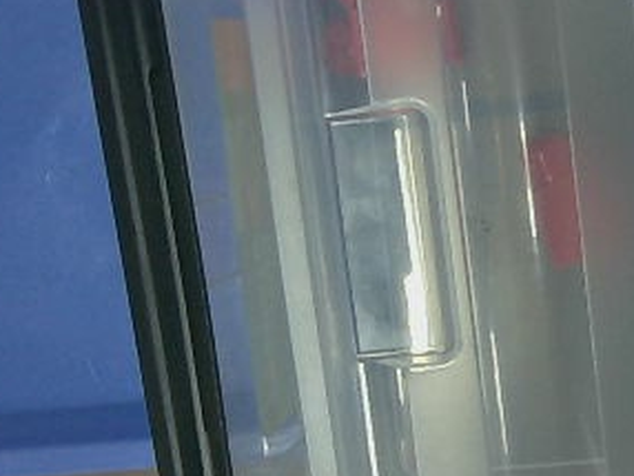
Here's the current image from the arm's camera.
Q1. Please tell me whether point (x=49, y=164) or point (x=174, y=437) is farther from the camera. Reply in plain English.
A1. Point (x=49, y=164) is further.

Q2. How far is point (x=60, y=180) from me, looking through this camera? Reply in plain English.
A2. Around 52cm.

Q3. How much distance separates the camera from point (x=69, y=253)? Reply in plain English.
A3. Its depth is about 53cm.

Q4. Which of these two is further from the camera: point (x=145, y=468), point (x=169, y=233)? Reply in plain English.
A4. I think point (x=145, y=468).

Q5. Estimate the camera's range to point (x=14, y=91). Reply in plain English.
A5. I'd say 52cm.

